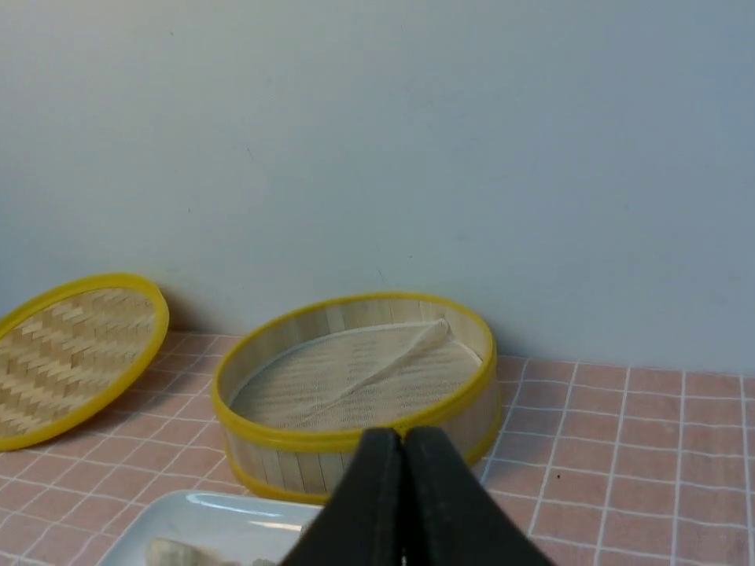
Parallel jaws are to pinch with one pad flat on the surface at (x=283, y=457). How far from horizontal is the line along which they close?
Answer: ~0 deg
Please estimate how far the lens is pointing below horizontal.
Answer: ~24 deg
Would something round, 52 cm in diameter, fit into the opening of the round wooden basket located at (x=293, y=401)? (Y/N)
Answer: N
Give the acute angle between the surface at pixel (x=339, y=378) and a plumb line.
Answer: ~88 deg
